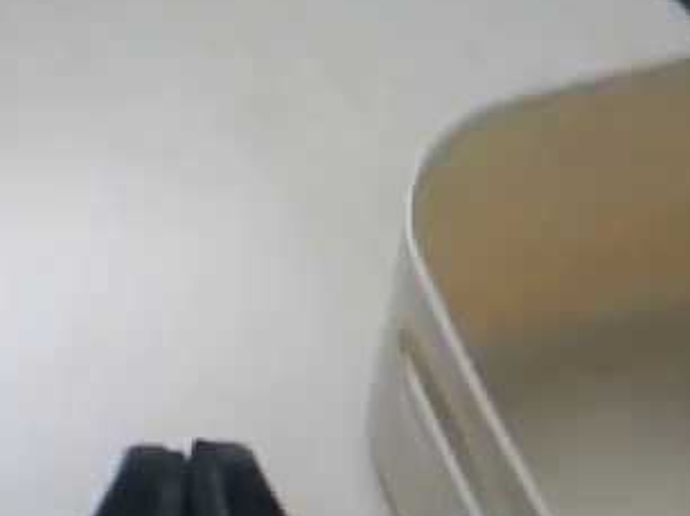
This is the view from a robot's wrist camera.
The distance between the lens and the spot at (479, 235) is 375 millimetres.
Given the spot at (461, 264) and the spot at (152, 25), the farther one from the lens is the spot at (152, 25).
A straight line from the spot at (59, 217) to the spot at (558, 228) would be 201 millimetres long.
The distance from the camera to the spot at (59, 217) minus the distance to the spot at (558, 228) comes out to 62 millimetres.
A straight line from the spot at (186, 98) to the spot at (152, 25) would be 51 millimetres long.
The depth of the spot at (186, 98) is 503 millimetres.
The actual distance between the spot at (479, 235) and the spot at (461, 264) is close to 15 millimetres.
